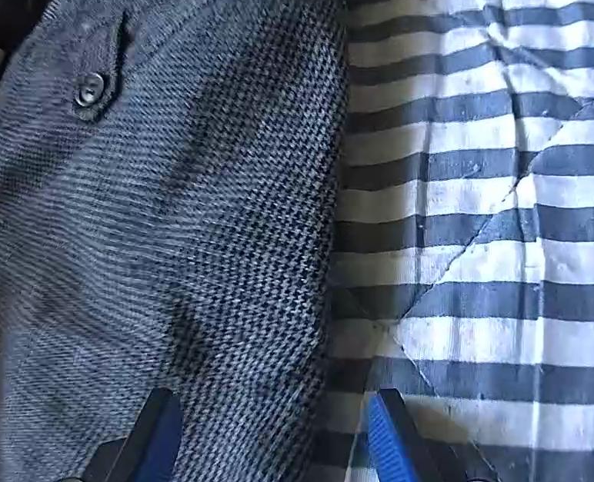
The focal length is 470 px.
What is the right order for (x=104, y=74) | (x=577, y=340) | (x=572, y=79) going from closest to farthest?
(x=577, y=340) < (x=572, y=79) < (x=104, y=74)

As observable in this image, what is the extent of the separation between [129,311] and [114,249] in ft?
0.086

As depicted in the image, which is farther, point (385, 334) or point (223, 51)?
point (223, 51)

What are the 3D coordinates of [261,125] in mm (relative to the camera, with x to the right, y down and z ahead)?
(-11, -37, 150)

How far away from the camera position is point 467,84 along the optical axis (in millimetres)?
152

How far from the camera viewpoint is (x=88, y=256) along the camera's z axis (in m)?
0.173

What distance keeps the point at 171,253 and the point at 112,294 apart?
0.103ft

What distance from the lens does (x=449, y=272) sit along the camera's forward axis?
0.439ft

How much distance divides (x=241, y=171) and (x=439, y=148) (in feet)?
0.213

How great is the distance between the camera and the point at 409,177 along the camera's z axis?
0.493 ft

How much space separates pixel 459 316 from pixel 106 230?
0.421 feet

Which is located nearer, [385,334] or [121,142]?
[385,334]

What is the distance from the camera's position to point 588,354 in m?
0.108

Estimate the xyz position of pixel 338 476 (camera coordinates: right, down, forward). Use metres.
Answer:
(0.013, 0.068, 0.125)

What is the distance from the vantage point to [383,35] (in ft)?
0.578

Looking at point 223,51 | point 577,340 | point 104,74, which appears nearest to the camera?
point 577,340

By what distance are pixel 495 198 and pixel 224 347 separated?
9.3 cm

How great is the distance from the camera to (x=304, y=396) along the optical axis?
0.400 ft

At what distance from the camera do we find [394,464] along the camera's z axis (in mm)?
88

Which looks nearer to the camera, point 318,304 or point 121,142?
point 318,304

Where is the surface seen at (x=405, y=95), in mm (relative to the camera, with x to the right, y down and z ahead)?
(39, -52, 162)

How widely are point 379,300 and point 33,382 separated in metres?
0.140

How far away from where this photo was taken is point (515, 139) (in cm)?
13.8
